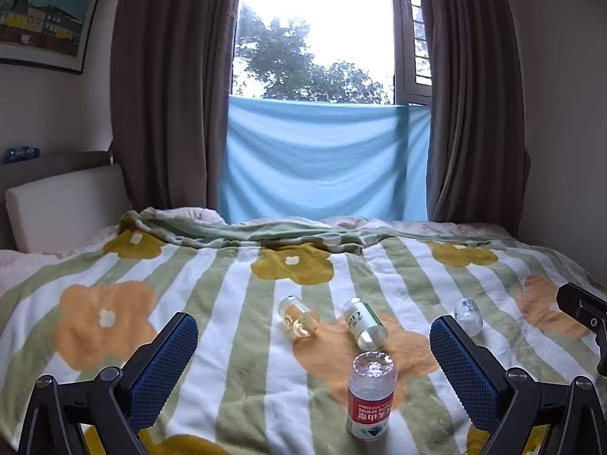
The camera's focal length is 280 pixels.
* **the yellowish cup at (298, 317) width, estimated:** 6 cm.
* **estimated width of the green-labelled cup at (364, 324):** 7 cm.
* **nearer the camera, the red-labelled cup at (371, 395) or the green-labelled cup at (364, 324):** The red-labelled cup.
